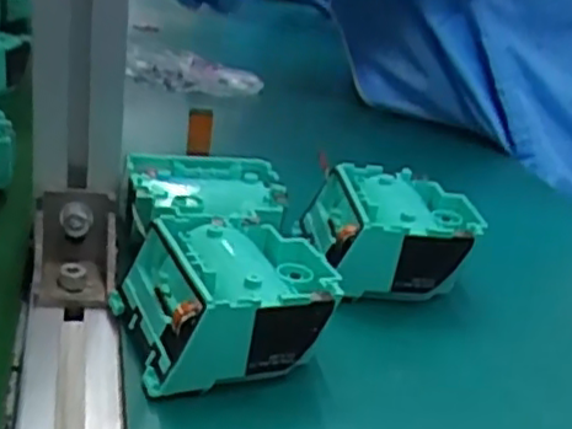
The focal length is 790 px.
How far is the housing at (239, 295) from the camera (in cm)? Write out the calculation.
Edge pixels: (109, 299), (340, 299)
True size ≈ 9.4 cm
Size in pixels = 340 - 109 = 231 px
Depth = focal length * true size / size in pixels = 790 * 9.4 / 231 = 32.1 cm
